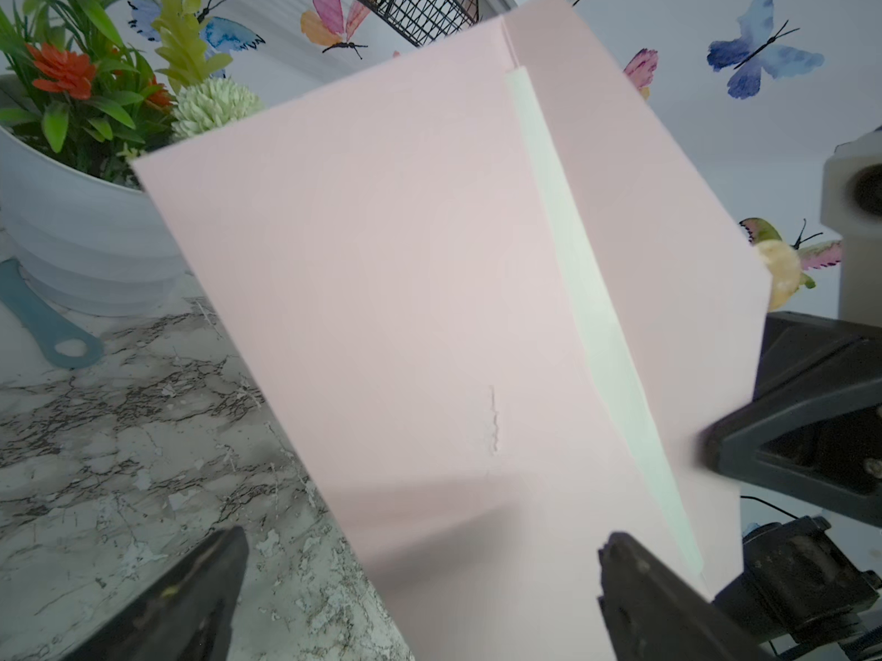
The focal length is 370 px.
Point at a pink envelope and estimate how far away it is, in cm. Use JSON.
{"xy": [358, 221], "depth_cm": 9.5}
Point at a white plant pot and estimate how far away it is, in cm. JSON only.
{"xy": [98, 256], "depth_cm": 23.4}
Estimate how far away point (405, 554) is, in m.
0.107
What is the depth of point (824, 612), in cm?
31.3
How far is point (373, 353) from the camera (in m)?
0.099
